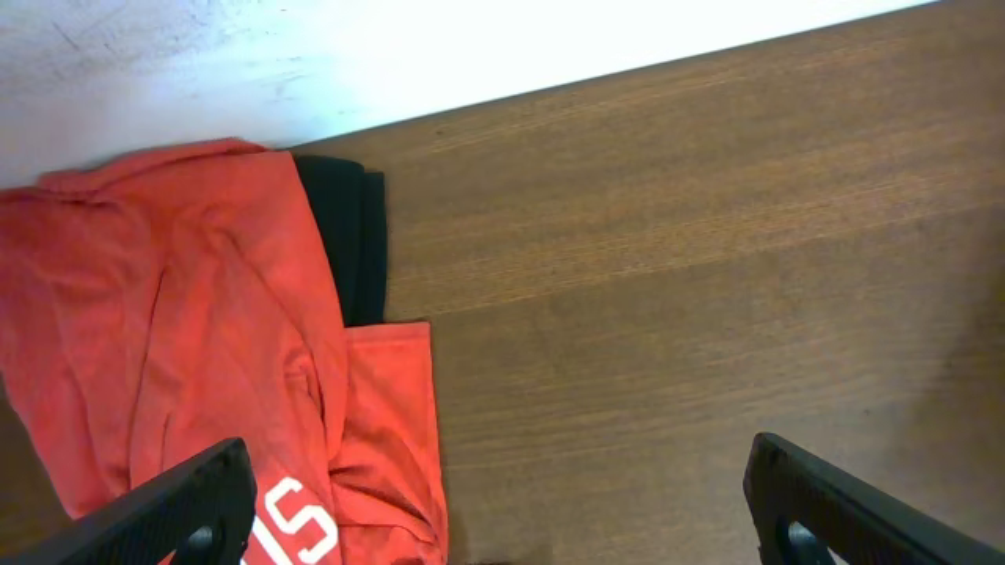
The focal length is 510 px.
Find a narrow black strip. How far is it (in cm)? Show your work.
Position in the image: (349, 222)
Opposite edges: (336, 158), (384, 313)
Span in pixels = √((384 - 336)² + (313 - 158)²) = 162 px
True span ≈ 11.8 cm
Depth = focal length · true span / span in pixels = 510 · 11.8 / 162 = 37.1 cm
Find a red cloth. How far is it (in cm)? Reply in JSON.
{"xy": [159, 346], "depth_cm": 33.5}
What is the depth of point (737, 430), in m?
0.315
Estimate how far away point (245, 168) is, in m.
0.363
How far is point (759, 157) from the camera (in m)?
0.345
